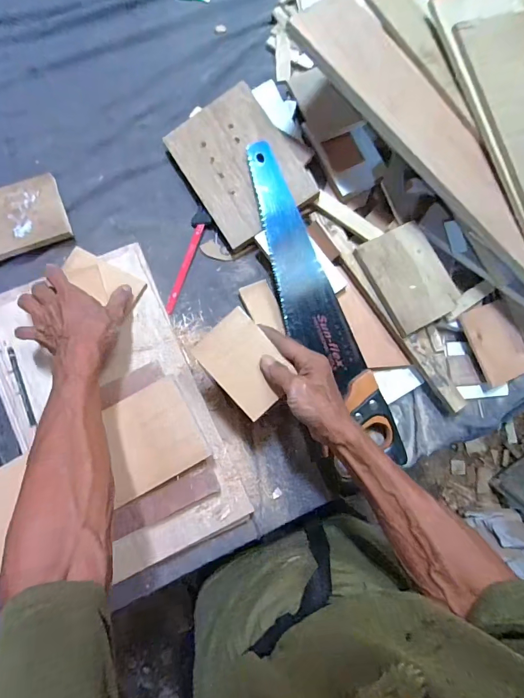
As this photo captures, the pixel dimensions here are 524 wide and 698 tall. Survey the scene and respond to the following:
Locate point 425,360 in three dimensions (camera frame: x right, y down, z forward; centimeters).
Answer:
(22.7, 1.6, 52.2)

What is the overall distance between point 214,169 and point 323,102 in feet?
0.666

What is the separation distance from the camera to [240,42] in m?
0.632

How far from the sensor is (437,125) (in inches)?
20.48

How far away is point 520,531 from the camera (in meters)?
1.113

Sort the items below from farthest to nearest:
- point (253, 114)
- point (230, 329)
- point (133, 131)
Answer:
point (133, 131) > point (253, 114) > point (230, 329)

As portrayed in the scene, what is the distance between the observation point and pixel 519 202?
0.490 meters

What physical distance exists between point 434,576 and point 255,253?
456 mm

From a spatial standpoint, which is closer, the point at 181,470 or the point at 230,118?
the point at 181,470

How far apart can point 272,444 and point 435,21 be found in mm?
641

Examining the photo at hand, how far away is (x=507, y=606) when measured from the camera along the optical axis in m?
0.309

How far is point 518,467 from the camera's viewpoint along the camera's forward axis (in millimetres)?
1246

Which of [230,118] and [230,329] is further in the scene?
[230,118]

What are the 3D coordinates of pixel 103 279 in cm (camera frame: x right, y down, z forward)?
(-22.3, -9.8, 53.1)

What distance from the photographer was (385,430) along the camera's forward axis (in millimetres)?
515

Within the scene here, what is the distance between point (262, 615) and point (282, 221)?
483 millimetres

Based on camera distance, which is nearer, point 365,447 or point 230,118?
point 365,447

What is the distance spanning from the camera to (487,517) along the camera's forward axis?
119.7cm

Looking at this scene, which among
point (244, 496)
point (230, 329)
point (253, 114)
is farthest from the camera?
point (253, 114)

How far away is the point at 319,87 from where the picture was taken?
1.930ft

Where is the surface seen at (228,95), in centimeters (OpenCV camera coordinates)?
(-5.2, -38.6, 57.5)

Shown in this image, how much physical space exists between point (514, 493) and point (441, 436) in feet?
2.975

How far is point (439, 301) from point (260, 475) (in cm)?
35.0
